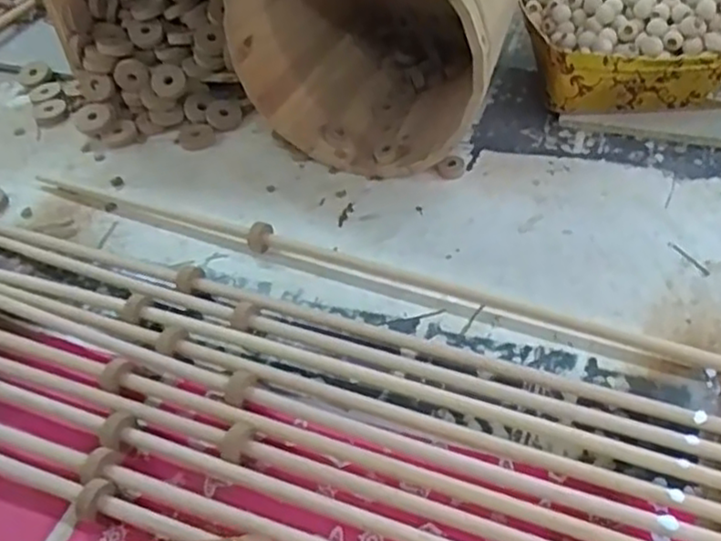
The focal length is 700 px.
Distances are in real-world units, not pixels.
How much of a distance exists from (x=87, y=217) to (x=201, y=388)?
9.63 inches

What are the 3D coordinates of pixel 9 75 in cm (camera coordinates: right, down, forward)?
(-41.3, -23.3, 86.6)

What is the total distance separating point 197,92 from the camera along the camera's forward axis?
2.447 feet

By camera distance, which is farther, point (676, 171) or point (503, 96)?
point (503, 96)

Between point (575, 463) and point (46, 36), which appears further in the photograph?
point (46, 36)

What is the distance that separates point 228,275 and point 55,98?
36.6cm

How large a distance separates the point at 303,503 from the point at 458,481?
0.316 ft

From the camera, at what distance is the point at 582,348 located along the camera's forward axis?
0.496 meters

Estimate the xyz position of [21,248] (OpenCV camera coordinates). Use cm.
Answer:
(-29.1, -2.0, 64.2)

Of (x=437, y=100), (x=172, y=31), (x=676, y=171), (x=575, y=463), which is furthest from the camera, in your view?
(x=172, y=31)

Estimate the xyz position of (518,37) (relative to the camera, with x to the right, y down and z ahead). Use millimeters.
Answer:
(184, -272, 794)

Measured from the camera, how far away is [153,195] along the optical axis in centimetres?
68.4

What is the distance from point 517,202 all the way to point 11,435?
16.54 inches

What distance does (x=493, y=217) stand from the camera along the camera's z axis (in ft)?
1.978

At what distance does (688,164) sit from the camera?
0.607 m

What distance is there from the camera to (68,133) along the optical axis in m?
0.773

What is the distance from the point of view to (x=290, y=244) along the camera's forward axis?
60.7 centimetres

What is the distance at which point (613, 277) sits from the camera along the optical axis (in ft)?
1.763

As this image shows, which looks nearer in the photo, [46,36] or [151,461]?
[151,461]

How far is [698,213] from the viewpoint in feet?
1.864

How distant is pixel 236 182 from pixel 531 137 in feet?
0.944

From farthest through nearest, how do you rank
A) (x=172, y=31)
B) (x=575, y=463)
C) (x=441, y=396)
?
(x=172, y=31)
(x=441, y=396)
(x=575, y=463)

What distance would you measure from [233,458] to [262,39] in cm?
37.8
